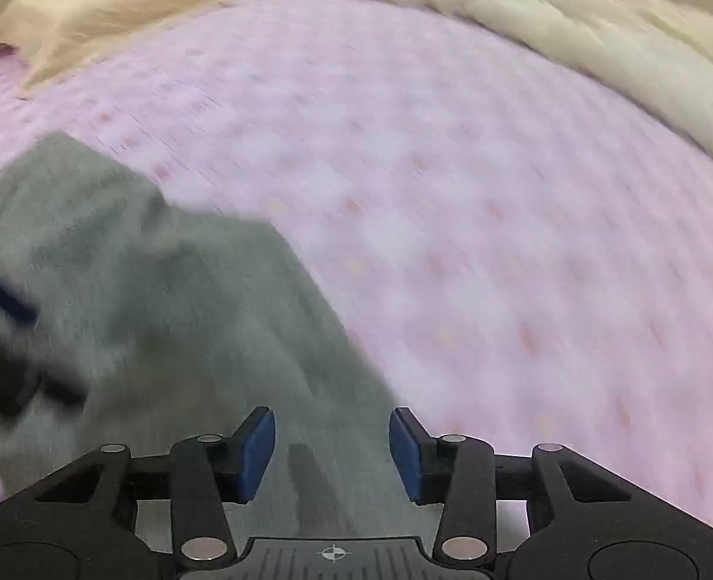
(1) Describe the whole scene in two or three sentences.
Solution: A grey-green cloth lies across a pale pink and white checked fabric with small coloured spots. Cream and beige fabric can be seen along the top of the view. A black gripper with blue-tipped fingers is at the bottom, and a blurry dark object shows at the left edge.
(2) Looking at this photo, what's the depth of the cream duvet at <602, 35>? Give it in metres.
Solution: ~0.593 m
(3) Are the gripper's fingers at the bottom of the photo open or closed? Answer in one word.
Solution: Open
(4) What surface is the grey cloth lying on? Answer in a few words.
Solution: A pink and white checked fabric
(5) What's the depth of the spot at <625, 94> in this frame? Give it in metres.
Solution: ~0.578 m
